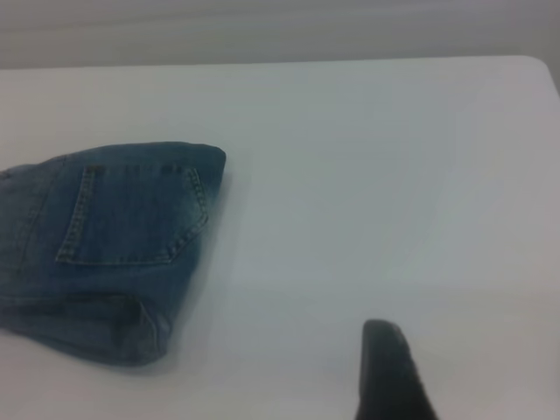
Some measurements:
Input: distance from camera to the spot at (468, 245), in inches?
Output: 18.0 in.
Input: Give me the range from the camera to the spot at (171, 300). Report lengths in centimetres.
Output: 40.2 cm.
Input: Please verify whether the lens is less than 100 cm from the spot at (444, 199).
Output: Yes.
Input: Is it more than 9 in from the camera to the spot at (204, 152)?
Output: Yes.
